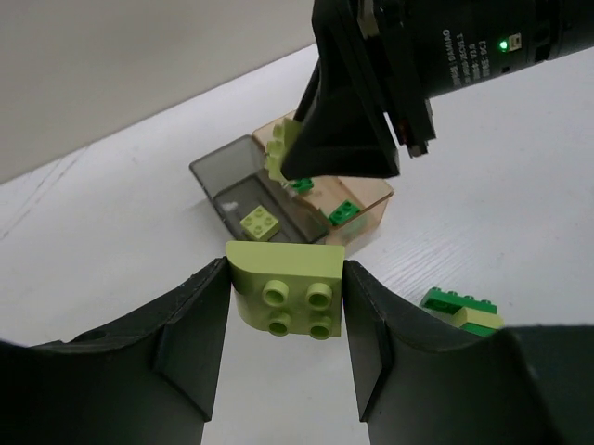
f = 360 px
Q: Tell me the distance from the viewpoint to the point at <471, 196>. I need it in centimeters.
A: 43.9 centimeters.
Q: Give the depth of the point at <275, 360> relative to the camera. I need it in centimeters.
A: 35.5 centimeters.
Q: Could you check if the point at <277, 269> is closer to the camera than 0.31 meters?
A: Yes.
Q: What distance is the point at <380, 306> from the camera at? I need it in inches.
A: 3.7 inches.
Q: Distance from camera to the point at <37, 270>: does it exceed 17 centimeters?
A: Yes.
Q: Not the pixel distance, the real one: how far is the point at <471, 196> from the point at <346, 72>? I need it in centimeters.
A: 33.0 centimeters.
